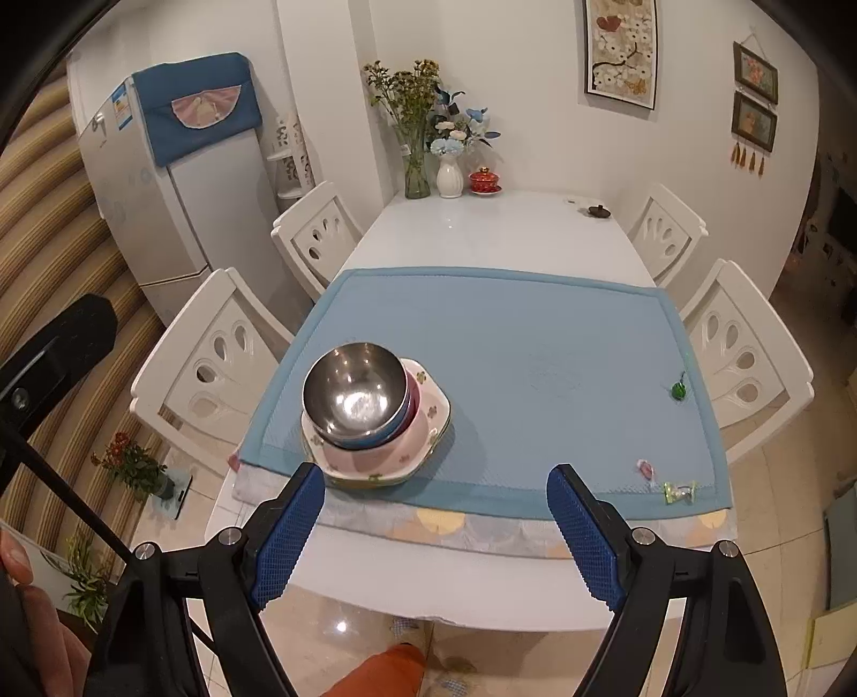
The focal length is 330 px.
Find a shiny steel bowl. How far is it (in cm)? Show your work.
Pixel: (355, 388)
Endpoints: (303, 404), (407, 388)
Size in pixels = √((407 − 303)² + (404 − 388)²) = 105 px
Physical size ≈ 11.1 cm
Distance from the camera = focal length × physical size ÷ size in pixels = 330 × 11.1 ÷ 105 = 34.9 cm
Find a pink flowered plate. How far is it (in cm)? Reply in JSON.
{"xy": [385, 465], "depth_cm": 35.7}
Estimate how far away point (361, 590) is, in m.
0.312
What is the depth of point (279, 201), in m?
1.123
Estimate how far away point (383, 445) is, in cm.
32.5
